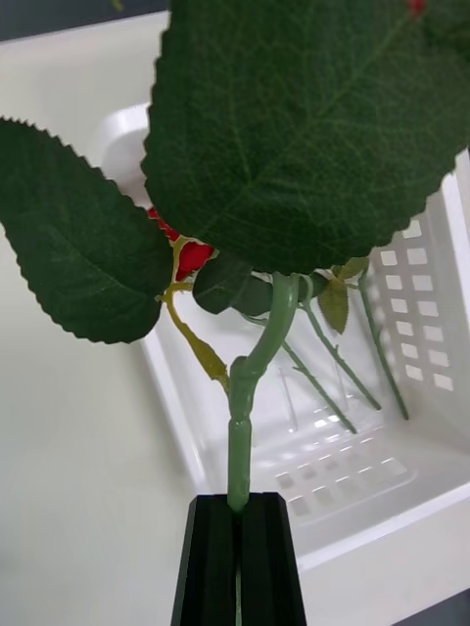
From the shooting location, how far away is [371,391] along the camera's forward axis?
41.9cm

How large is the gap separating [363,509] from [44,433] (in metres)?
0.305

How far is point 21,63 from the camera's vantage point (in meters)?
0.330

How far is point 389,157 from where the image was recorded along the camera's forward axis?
0.205 feet

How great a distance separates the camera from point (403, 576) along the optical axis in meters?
0.471

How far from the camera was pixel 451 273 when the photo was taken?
31.4cm

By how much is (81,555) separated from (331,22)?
477 mm

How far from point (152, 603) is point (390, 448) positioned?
0.306 m

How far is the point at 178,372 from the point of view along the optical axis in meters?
0.379

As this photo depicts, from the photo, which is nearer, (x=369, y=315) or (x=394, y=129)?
(x=394, y=129)

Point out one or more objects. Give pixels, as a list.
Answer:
- red flower [257, 362]

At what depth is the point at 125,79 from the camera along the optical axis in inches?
13.61

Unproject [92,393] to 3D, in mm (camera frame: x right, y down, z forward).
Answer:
(-134, 78, 375)

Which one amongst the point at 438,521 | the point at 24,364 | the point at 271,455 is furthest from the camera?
the point at 438,521

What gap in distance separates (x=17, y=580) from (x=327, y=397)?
36.7cm

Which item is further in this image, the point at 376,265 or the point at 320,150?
the point at 376,265

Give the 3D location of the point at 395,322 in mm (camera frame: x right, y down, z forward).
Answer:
(174, 8, 404)

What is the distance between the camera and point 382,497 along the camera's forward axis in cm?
34.2
